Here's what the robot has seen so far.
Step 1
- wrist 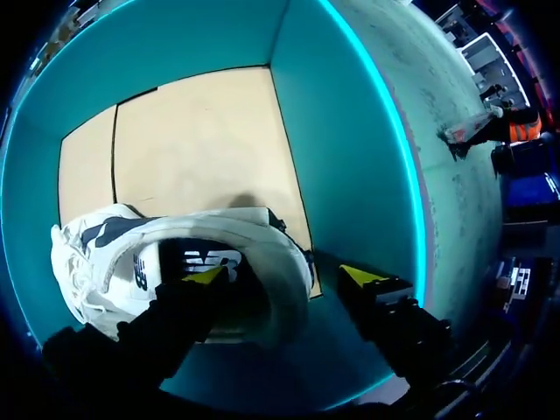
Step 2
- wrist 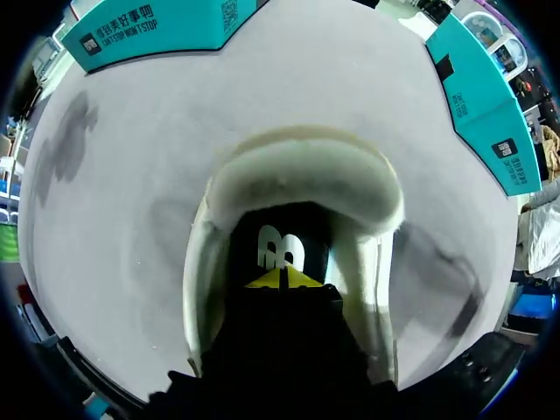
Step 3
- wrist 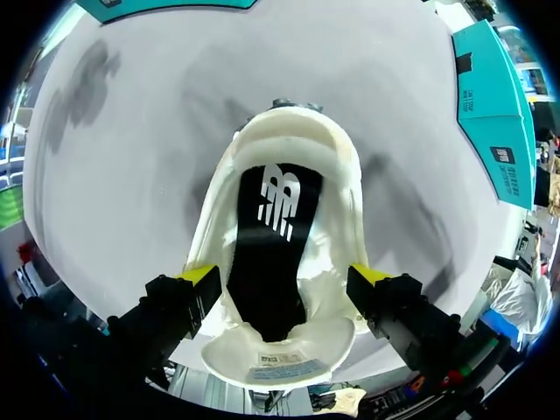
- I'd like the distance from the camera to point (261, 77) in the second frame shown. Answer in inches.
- 6.2 inches
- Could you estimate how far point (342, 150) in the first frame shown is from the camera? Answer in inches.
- 4.0 inches
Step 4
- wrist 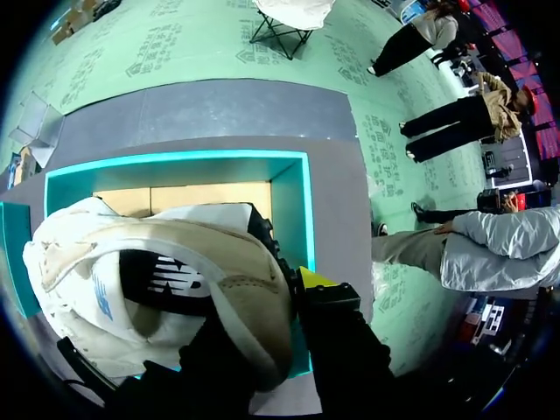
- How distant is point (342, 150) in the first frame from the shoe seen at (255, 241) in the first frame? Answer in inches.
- 2.8 inches
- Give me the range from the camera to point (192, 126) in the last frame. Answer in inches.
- 39.9 inches
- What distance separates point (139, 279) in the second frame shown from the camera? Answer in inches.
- 4.8 inches
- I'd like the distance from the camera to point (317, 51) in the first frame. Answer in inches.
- 3.6 inches
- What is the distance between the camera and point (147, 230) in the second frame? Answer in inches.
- 5.1 inches
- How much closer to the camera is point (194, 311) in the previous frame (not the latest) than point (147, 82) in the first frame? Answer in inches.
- 2.9 inches
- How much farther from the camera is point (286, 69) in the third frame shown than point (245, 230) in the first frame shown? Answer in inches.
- 2.7 inches
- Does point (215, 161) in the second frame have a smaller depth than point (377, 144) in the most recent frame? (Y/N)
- Y
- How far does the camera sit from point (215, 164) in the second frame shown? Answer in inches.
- 5.6 inches
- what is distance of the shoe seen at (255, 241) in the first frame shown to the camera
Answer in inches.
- 3.4 inches
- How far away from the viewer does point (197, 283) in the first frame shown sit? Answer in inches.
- 3.1 inches
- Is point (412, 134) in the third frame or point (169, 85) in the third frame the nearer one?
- point (169, 85) in the third frame
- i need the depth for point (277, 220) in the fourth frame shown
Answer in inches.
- 11.1 inches
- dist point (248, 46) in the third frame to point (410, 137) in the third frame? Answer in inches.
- 8.7 inches
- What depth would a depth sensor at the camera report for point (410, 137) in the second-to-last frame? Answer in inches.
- 7.3 inches
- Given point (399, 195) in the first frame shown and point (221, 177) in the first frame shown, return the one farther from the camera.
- point (221, 177) in the first frame shown
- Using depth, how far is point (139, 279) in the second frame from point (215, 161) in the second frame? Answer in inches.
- 5.2 inches
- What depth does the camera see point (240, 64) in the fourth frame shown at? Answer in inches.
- 45.2 inches
